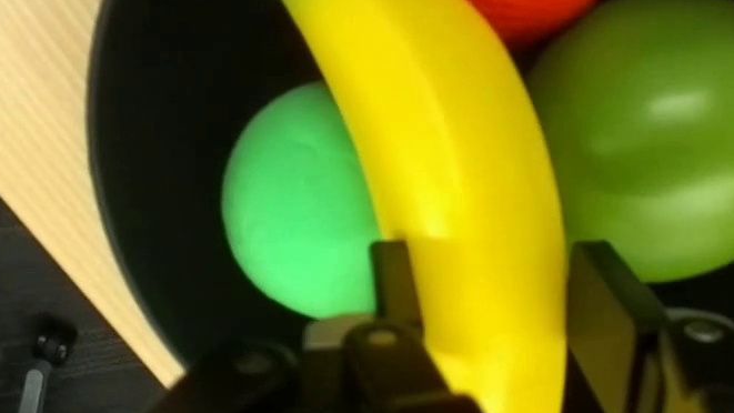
Determine whether the yellow banana at column 440, row 119 or the light green ball at column 297, row 201 is closer to the camera.
=> The yellow banana
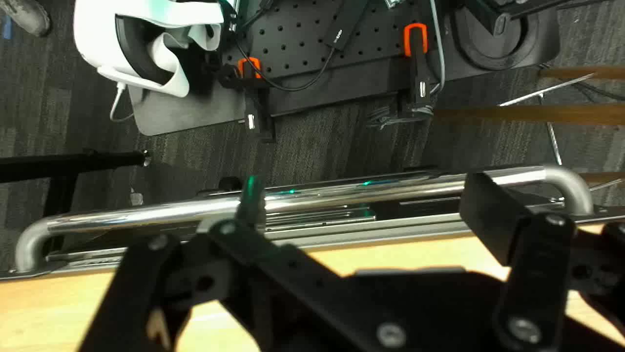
Determine whether pixel column 435, row 307 or pixel column 487, row 87 is closer to the camera.
=> Pixel column 435, row 307
